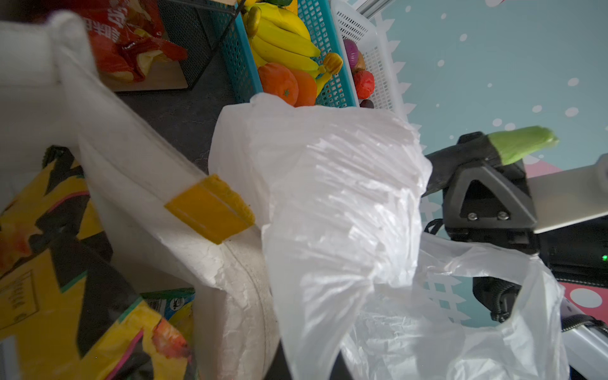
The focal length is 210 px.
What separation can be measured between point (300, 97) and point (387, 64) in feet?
1.42

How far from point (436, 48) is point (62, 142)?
747 mm

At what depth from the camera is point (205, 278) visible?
0.542 ft

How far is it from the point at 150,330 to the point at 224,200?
0.241 feet

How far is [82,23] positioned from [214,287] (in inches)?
6.46

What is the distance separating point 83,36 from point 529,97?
73.2cm

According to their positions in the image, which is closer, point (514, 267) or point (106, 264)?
point (106, 264)

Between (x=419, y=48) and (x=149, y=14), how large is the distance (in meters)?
0.64

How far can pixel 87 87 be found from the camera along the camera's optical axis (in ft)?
0.25

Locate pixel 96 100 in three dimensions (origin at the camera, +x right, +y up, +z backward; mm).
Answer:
(-78, 29, -79)

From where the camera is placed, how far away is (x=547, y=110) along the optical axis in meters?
0.47

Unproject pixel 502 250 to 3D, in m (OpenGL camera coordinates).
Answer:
(0.168, -0.055, -0.183)

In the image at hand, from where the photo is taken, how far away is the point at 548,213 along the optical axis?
0.17 meters

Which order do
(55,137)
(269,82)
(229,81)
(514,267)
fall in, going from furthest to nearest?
(229,81)
(269,82)
(514,267)
(55,137)

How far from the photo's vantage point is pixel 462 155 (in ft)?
0.55

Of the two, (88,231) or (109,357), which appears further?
(88,231)

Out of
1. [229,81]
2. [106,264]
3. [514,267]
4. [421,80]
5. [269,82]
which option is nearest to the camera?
[106,264]

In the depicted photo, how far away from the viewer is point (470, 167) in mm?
161

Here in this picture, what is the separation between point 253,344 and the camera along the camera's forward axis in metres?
0.16

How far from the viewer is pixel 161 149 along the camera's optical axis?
0.09m

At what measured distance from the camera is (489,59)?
516 mm

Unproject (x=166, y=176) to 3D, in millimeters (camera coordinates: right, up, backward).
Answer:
(-68, 3, -101)
